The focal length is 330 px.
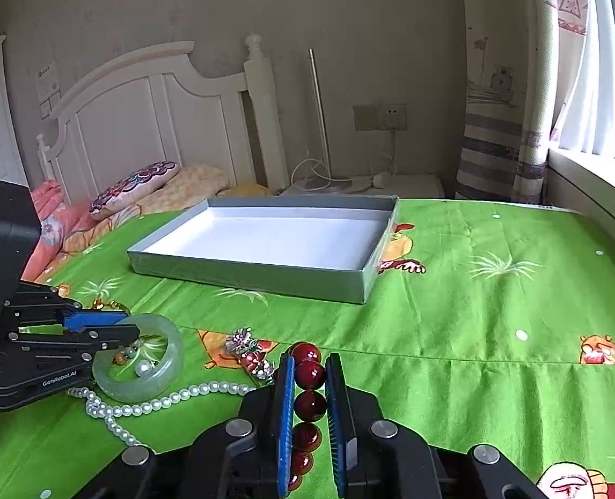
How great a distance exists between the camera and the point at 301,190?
3.464 feet

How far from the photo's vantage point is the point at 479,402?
0.156 meters

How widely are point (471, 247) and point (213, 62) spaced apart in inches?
45.27

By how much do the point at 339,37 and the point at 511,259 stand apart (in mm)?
960

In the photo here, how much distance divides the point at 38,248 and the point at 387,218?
1.179 m

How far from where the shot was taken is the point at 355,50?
0.936 metres

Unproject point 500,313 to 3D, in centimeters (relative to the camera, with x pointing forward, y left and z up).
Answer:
(21.8, -14.7, -4.5)

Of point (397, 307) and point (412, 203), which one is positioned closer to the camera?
point (397, 307)

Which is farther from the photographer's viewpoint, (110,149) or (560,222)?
(110,149)

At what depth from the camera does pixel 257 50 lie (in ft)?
3.178

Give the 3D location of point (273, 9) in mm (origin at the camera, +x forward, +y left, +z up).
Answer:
(925, 114, 839)

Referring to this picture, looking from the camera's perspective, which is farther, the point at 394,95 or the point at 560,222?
the point at 394,95

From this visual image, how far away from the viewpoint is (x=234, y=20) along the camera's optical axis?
97.0 cm

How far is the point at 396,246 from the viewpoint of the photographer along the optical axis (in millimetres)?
337

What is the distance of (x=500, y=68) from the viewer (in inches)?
22.71

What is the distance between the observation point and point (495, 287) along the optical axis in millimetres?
249

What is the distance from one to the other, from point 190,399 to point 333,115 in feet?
3.421
